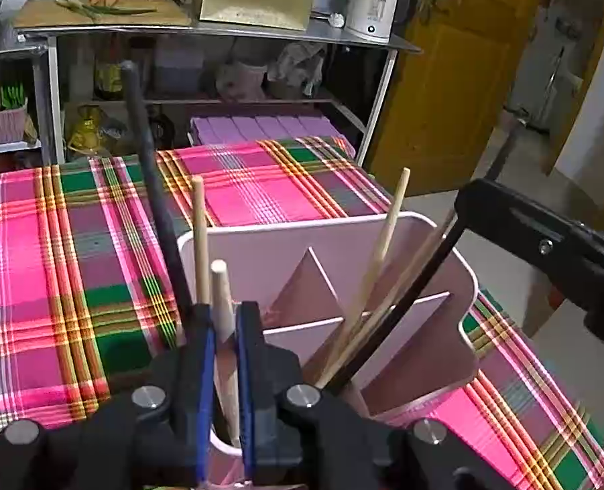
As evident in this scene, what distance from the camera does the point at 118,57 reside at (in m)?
1.102

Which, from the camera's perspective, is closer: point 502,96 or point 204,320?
point 204,320

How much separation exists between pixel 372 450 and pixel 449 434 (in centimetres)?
1.5

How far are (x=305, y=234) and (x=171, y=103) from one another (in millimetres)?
1231

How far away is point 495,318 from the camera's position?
387 mm

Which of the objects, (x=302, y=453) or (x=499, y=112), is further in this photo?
(x=499, y=112)

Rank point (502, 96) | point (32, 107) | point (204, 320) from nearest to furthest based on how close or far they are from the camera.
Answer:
point (204, 320)
point (32, 107)
point (502, 96)

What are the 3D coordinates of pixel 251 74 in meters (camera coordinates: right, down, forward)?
(-0.162, -0.595, 1.351)

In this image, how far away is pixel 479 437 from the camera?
0.942 ft

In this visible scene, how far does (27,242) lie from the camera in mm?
310

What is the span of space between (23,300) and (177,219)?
0.549ft

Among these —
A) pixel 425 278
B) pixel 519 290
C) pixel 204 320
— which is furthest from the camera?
pixel 519 290

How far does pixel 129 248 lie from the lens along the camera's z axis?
0.342m

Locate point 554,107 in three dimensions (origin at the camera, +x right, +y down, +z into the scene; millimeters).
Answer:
(2601, -1260, 3398)

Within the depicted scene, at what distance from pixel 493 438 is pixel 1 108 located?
3.660 feet

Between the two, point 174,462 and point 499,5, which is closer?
point 174,462

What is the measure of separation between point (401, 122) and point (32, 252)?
4.671 feet

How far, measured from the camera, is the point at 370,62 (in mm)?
1336

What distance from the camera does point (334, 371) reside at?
0.625ft

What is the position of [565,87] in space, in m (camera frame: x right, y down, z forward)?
(2.698, -1.430, 3.257)

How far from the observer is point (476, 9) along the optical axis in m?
1.316

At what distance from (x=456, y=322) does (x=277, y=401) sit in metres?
0.165

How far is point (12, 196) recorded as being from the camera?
34.2 cm
